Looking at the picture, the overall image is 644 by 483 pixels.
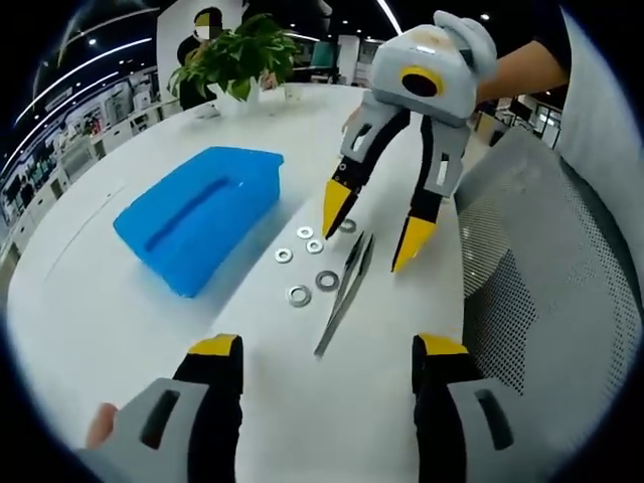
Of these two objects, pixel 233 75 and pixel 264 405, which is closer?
pixel 264 405

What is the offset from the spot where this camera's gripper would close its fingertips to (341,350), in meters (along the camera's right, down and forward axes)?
(0.007, 0.016, 0.018)

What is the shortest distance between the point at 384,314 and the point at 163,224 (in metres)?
0.253

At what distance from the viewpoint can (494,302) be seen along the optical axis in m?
0.169

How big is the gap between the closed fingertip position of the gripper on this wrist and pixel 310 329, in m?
0.031

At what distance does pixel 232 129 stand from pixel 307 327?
0.511m

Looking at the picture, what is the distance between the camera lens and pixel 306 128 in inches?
17.35

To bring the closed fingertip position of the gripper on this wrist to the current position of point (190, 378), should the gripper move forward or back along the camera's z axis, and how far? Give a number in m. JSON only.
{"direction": "back", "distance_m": 0.056}

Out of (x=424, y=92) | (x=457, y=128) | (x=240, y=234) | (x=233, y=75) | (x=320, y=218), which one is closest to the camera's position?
(x=424, y=92)

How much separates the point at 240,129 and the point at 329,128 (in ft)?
0.718

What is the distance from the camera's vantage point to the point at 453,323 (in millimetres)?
146

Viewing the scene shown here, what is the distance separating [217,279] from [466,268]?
0.944ft

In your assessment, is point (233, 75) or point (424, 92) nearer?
point (424, 92)

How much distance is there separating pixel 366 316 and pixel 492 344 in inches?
5.28

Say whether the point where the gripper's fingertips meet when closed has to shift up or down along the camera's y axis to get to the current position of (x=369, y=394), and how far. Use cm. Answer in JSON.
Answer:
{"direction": "down", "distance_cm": 4.1}

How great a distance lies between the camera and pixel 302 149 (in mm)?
350

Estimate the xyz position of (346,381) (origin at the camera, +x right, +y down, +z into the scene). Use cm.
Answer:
(1.4, 9.2, 11.8)

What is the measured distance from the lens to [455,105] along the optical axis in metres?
0.094

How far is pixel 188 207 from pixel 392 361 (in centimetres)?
26.9

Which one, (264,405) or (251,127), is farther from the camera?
(251,127)

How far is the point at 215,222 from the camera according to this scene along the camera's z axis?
15.3 cm

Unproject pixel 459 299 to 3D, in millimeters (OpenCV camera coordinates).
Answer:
(122, 52, 162)

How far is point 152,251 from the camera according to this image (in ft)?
0.572

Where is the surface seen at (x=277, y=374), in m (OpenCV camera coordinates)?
(-0.032, 0.087, 0.118)

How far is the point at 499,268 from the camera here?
18.6 centimetres

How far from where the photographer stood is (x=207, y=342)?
88 mm

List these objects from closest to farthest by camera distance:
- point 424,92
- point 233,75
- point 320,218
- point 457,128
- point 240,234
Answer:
point 424,92 → point 457,128 → point 240,234 → point 320,218 → point 233,75
